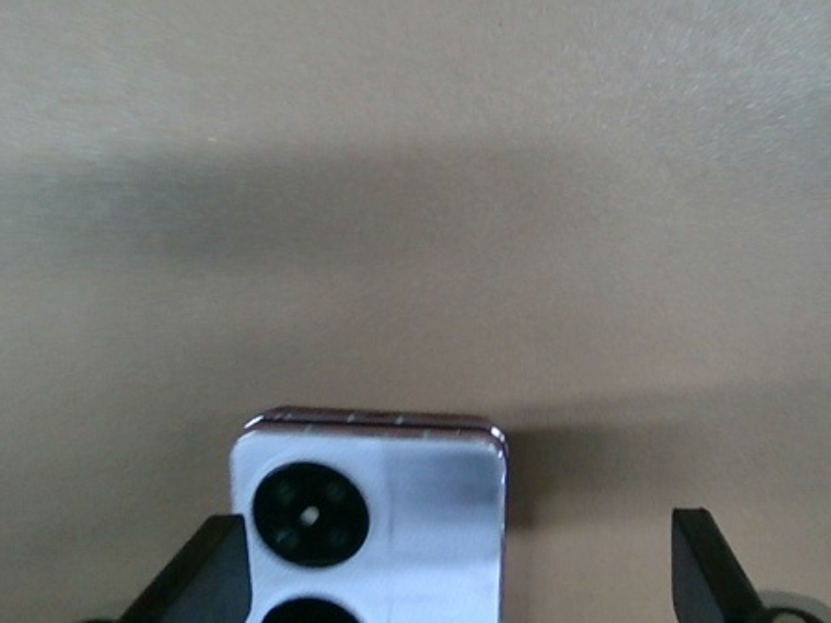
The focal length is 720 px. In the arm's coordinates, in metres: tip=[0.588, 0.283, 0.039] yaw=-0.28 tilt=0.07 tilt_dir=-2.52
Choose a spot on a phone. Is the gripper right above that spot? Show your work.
Phone: at (370, 508)
Going straight down, the gripper lands at: (471, 472)
Error right in the picture ≈ -0.027 m
Error up in the picture ≈ -0.010 m
Picture right, in the arm's axes = (cos(yaw), sin(yaw)) = (cos(-0.28), sin(-0.28)) = (0.961, -0.276)
Picture up, in the arm's axes = (-sin(yaw), cos(yaw)) = (0.276, 0.961)
Move = error right × picture right + error up × picture up = -0.027 × (0.961, -0.276) + (-0.010) × (0.276, 0.961) = (-0.029, -0.002) m
Goal = tip + move = (0.588, 0.283) + (-0.029, -0.002) = (0.559, 0.281) m
Length of the move = √((-0.029)² + (-0.002)²) = 0.029 m
Lined up (within 0.02 m)? 0.029 ≥ 0.02, so no
